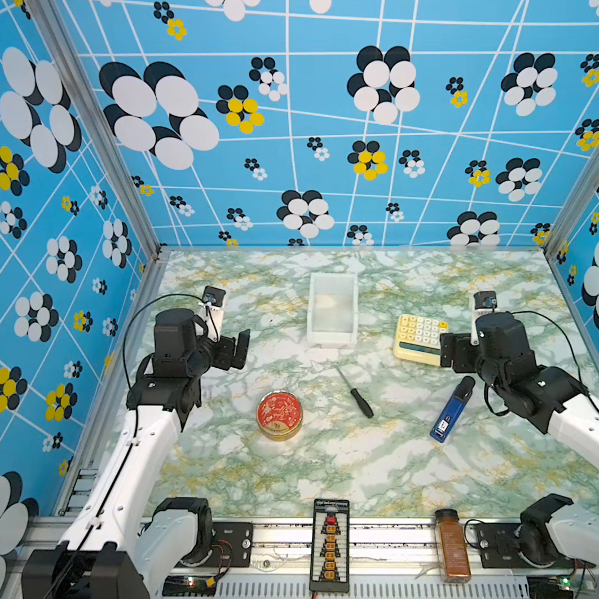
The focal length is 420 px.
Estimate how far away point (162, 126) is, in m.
0.971
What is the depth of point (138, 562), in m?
0.498
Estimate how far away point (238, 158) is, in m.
1.048
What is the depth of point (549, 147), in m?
1.008
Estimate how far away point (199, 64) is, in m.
0.880
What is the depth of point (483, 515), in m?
0.786
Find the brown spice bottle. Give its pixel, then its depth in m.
(453, 550), 0.709 m
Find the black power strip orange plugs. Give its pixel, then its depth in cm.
(330, 572), 70.5 cm
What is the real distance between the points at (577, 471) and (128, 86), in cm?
123.1
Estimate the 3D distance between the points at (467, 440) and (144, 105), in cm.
101.9
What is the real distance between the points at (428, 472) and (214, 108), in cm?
91.1
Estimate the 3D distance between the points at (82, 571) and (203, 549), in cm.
29.6
